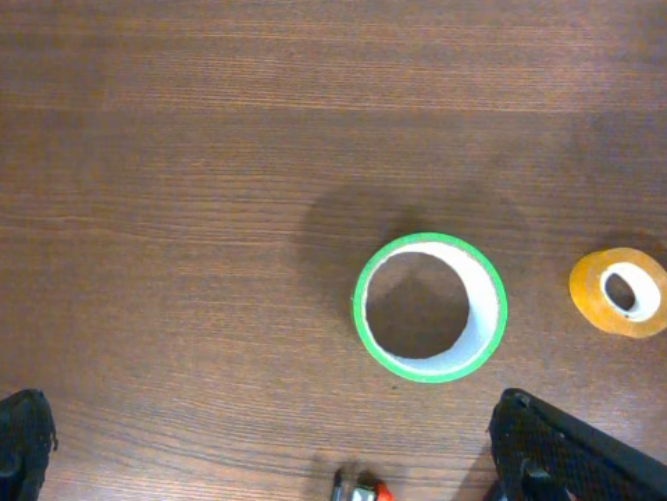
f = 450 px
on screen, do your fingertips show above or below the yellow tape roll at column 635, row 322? Below
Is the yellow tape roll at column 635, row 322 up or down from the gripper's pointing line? Down
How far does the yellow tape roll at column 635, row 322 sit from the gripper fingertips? 0.296 m
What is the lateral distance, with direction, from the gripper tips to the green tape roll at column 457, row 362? Right by 0.109 m
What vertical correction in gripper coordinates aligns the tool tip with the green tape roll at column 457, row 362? Down by 0.107 m
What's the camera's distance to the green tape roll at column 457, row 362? 0.272 m
